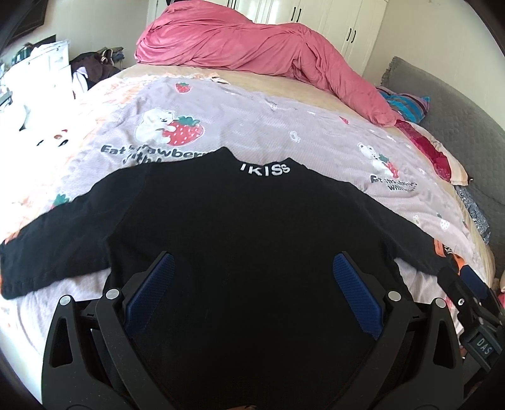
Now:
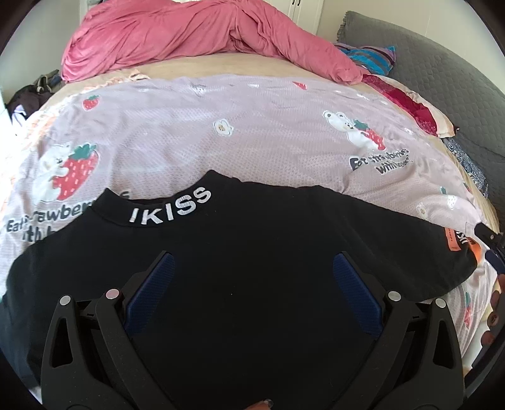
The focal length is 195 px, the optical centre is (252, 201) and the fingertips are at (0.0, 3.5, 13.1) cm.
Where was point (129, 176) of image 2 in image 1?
[232, 147]
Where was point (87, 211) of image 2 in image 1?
[206, 155]
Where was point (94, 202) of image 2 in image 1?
[210, 152]
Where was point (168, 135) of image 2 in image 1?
[258, 131]
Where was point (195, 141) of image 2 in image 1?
[277, 140]
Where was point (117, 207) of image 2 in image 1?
[231, 159]
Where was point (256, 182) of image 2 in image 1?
[315, 171]
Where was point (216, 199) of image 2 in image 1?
[293, 172]
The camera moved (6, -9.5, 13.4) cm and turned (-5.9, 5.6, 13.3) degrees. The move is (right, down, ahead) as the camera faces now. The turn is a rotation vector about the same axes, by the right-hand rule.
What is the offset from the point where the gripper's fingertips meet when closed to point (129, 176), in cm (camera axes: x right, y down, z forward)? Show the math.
Same point in image 1: (232, 147)
Lens distortion: too large to triangulate
Estimated depth ~ 21.5 cm
Right of the camera ~ -15.9 cm
Down from the camera ~ -3.2 cm
From the fingertips = (right, down, depth) - fingertips = (-15.9, -3.2, 21.5) - (0.0, 3.5, 13.1) = (-15.9, -6.7, 8.4) cm
Between the fingers? no
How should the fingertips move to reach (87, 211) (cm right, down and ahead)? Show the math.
Same point in image 1: (206, 155)
Lens distortion: too large to triangulate
Estimated depth ~ 15.7 cm
Right of the camera ~ -18.1 cm
Down from the camera ~ 1.2 cm
From the fingertips = (right, down, depth) - fingertips = (-18.1, 1.2, 15.7) - (0.0, 3.5, 13.1) = (-18.1, -2.3, 2.6) cm
Between the fingers? no
